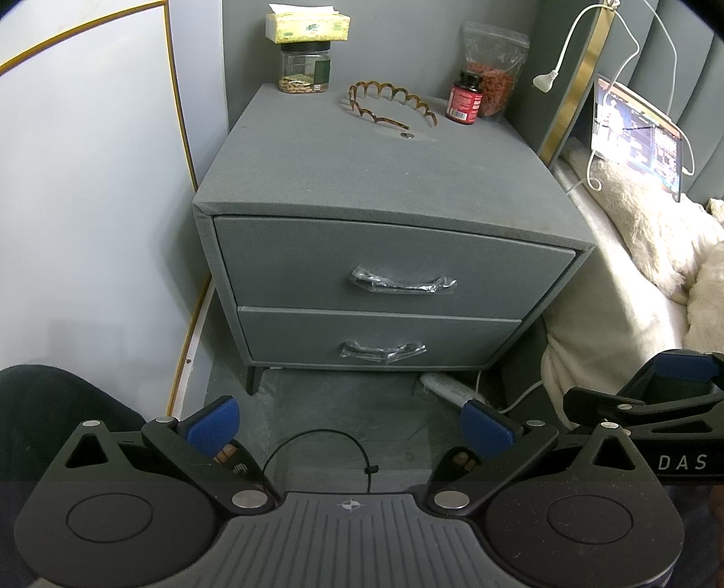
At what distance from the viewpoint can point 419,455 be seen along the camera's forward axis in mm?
676

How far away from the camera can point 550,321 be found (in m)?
0.538

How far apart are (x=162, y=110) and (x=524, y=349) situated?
31.92 inches

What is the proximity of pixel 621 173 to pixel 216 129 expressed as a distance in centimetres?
80.2

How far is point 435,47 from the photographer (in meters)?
0.548

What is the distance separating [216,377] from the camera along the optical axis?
0.724 m

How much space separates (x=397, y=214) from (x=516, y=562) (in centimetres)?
36.9

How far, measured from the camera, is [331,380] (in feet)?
2.458

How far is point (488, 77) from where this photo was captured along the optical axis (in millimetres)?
513

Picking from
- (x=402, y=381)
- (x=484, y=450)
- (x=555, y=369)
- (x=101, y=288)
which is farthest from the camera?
(x=402, y=381)

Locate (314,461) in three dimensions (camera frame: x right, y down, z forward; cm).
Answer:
(-9.7, 31.1, 64.7)

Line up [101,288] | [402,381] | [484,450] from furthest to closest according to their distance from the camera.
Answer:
[402,381], [101,288], [484,450]

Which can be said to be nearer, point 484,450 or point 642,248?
point 484,450

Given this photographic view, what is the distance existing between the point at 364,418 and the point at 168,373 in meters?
0.424

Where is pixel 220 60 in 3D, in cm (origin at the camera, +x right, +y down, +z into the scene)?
(-30.1, -54.3, 51.3)

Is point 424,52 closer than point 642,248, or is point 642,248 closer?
point 642,248

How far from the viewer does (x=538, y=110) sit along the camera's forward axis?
0.487 metres

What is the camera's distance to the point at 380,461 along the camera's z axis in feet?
2.169

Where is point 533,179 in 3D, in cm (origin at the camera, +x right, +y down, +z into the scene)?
(28.5, -22.0, 46.4)

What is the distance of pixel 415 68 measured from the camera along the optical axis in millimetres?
597

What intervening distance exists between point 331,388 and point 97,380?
499 mm

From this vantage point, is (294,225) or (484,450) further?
(294,225)

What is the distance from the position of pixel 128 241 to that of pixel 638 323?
0.751 metres
